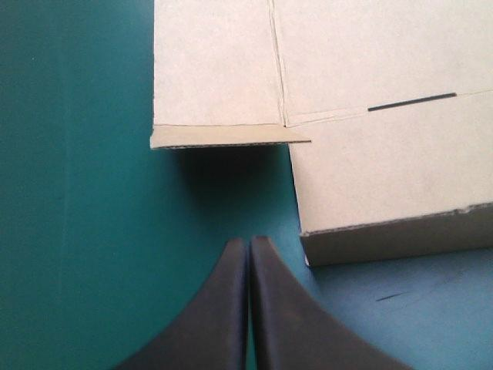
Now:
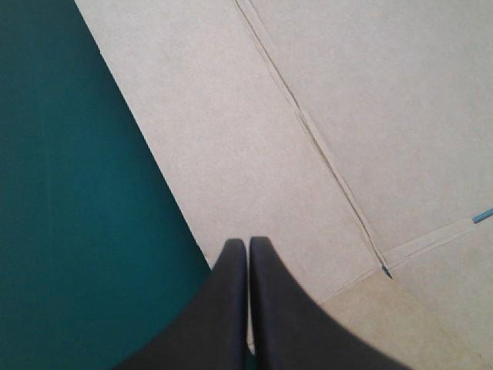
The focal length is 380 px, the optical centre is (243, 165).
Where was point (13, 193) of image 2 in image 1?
[30, 209]
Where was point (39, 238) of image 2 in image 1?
[50, 250]
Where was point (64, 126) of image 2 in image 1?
[85, 145]
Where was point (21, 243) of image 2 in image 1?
[31, 257]
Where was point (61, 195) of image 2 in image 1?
[76, 206]
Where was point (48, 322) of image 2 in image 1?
[49, 338]
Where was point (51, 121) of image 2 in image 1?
[74, 142]
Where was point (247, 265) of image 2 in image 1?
on the gripper
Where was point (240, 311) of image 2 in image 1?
on the gripper
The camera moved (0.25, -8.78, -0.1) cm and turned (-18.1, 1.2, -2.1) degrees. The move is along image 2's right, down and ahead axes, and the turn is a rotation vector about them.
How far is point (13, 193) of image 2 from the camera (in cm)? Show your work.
Match in image 1: (30, 209)
Lens distortion: small
Corrected for the turn = (30, 209) rotated by (18.1, -1.2, 2.1) degrees = (16, 79)
Disparity in y = 79 - 193 = -114 px
Pixels from centre = 79 - 165 = -86 px
Depth = (focal length · move down - pixels from centre · move ahead) / disparity = (380 · (-8.78) - (-86) · (-0.1)) / (-114) = (-3336.4 - 8.6) / (-114) = -3345 / (-114) = 29.3 cm
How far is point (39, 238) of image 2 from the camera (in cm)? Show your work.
Match in image 1: (50, 250)
Lens distortion: small
Corrected for the turn = (50, 250) rotated by (18.1, -1.2, 2.1) degrees = (42, 122)
Disparity in y = 122 - 238 = -116 px
Pixels from centre = 122 - 165 = -43 px
Depth = (focal length · move down - pixels from centre · move ahead) / disparity = (380 · (-8.78) - (-43) · (-0.1)) / (-116) = (-3336.4 - 4.3) / (-116) = -3340.7 / (-116) = 28.8 cm
